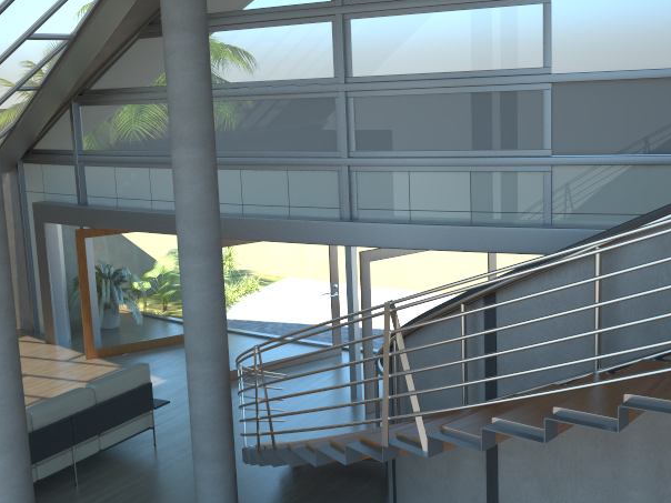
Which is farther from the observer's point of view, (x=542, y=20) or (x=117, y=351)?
(x=117, y=351)

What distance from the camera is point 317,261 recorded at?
1397 centimetres

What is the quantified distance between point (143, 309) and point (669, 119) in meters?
8.24

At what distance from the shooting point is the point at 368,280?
11567mm

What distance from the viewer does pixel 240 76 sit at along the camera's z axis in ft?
41.3

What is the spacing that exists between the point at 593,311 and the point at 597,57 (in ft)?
17.6

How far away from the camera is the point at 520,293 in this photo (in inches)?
243

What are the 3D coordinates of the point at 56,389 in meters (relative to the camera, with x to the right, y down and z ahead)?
(-3.80, 1.87, 13.24)

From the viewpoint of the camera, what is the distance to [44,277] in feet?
50.7

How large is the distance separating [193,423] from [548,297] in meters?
3.81

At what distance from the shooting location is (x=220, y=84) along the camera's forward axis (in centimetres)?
1278

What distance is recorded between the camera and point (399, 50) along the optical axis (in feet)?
37.3

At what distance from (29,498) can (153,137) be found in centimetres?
778

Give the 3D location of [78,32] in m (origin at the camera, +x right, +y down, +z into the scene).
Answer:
(-3.26, -2.77, 12.42)

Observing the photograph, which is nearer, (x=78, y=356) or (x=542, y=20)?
(x=542, y=20)

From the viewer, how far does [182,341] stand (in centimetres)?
1539

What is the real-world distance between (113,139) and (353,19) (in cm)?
445

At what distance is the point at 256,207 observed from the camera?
42.0 ft

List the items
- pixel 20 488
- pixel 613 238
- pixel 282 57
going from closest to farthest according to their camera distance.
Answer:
1. pixel 613 238
2. pixel 20 488
3. pixel 282 57

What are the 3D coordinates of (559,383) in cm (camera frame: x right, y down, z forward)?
(132, 78, 588)

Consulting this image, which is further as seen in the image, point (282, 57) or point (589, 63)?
point (282, 57)

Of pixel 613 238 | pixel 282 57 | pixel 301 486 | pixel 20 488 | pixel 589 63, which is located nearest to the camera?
pixel 613 238

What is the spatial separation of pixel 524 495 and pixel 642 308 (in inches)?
62.7
